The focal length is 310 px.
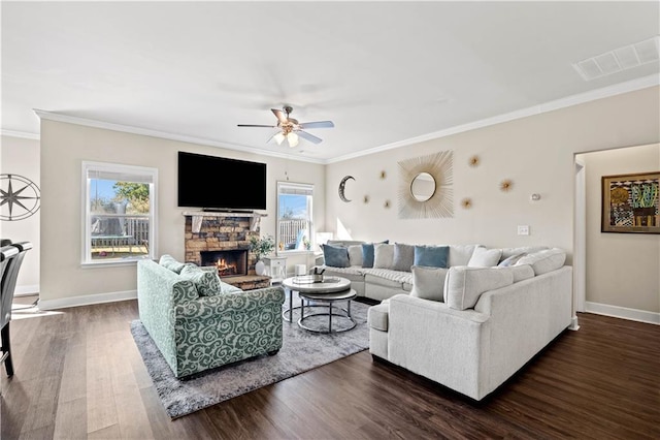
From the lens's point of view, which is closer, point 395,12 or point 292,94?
point 395,12

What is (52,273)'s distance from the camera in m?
4.55

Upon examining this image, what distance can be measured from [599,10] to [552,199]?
7.60ft

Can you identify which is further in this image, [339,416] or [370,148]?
[370,148]

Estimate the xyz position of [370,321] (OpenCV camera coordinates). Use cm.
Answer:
(38, 94, 291)

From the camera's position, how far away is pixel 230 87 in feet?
11.6

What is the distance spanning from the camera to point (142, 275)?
361 centimetres

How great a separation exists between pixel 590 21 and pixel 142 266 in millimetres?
4768

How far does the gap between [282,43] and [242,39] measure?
32 centimetres

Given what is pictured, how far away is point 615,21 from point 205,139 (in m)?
5.62

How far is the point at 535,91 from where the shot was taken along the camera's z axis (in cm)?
365

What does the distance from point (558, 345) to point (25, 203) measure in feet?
27.7

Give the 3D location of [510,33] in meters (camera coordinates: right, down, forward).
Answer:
(1.47, -1.51, 2.54)

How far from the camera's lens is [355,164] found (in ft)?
22.5

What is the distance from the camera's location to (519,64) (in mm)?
3045

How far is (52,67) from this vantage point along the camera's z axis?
10.2 feet

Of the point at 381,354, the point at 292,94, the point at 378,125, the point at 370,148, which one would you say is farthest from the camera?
the point at 370,148

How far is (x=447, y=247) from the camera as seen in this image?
4.75m

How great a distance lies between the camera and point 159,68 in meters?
3.12

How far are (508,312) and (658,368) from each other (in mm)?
1701

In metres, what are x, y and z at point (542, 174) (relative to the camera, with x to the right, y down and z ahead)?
(2.79, -0.60, 4.10)

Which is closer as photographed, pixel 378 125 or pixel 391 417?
pixel 391 417

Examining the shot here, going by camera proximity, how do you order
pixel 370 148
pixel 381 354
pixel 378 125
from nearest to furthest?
pixel 381 354 < pixel 378 125 < pixel 370 148
